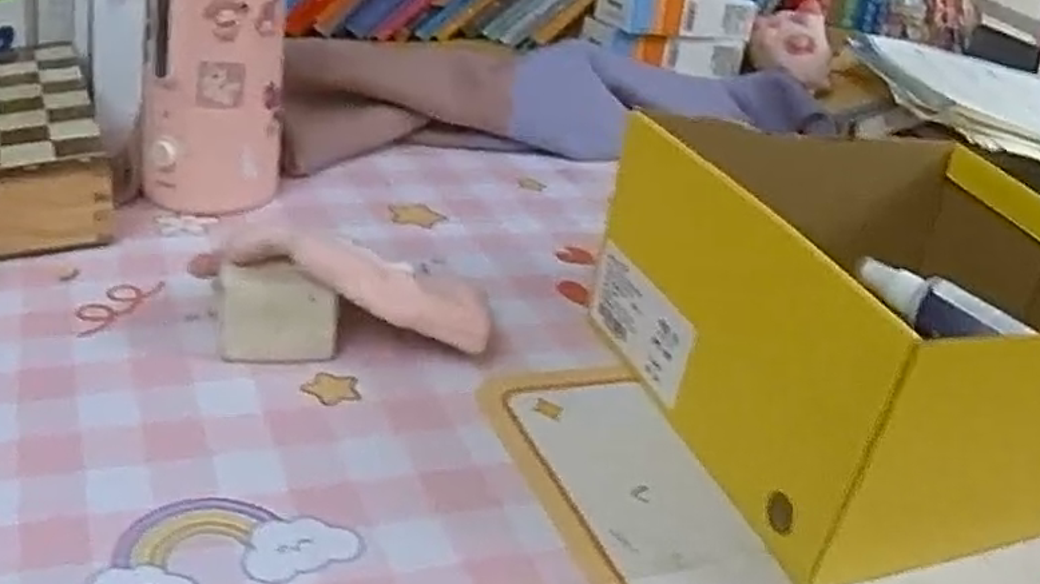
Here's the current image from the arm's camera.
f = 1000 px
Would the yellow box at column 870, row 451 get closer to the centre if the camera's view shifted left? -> no
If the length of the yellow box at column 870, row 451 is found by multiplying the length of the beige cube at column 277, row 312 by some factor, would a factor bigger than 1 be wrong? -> no
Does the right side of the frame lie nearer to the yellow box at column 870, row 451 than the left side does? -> yes
